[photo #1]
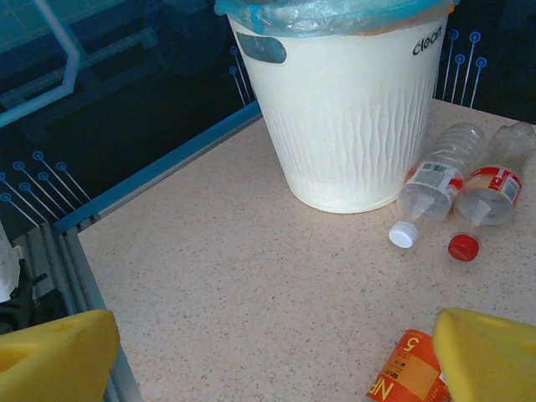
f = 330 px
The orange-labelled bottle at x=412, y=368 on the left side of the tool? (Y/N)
N
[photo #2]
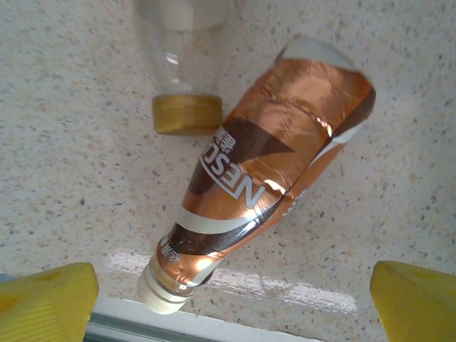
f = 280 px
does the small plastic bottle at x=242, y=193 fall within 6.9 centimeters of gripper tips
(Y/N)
Y
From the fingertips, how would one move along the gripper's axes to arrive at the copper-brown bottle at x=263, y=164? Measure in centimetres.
Right 1 centimeter, up 2 centimeters, forward 4 centimeters
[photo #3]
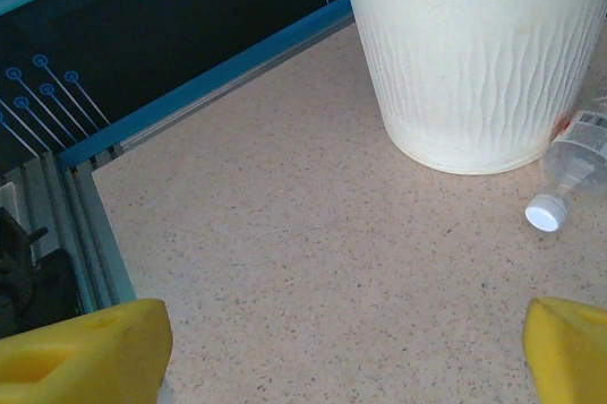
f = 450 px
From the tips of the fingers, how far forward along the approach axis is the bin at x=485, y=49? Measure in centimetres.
29 centimeters
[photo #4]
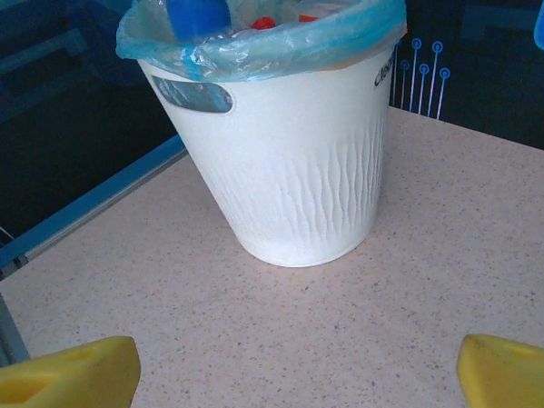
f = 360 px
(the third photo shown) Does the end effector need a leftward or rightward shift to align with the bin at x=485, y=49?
Right
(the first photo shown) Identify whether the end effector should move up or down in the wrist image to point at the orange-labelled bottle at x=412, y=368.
Down
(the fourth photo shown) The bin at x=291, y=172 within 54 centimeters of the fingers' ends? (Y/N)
Y
